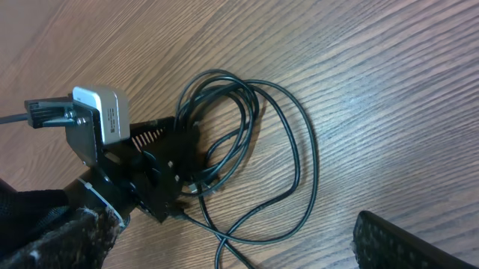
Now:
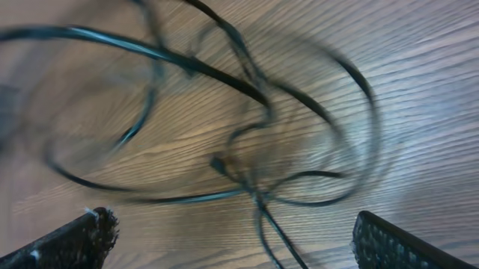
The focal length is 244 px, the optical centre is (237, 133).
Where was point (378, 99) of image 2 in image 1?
[305, 101]
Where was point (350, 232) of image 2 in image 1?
[302, 230]
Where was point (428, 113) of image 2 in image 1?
[347, 108]
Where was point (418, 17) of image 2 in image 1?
[324, 25]
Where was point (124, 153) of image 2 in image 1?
hidden
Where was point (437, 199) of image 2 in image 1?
[367, 184]
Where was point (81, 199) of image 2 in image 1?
hidden
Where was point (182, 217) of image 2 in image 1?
[144, 247]
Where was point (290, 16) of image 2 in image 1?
[218, 34]
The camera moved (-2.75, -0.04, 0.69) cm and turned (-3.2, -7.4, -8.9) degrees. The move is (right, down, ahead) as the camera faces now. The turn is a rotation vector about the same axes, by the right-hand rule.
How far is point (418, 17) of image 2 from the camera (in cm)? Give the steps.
Match in image 1: (324, 25)
Lens distortion: small
Corrected for the turn = (324, 25) rotated by (3.2, 7.4, 8.9) degrees = (383, 20)
Shift in x = 383 - 418 = -35 px
Pixels from centre = 383 - 237 = 146 px
Depth = (focal length * move right - pixels from centre * move ahead) / shift = (244 * (-2.75) - 146 * 0.69) / (-35) = (-671 - 100.74) / (-35) = -771.74 / (-35) = 22.0 cm
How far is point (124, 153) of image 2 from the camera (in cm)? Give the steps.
Match in image 1: hidden, so can't triangulate
Depth by eye ≈ 44.5 cm
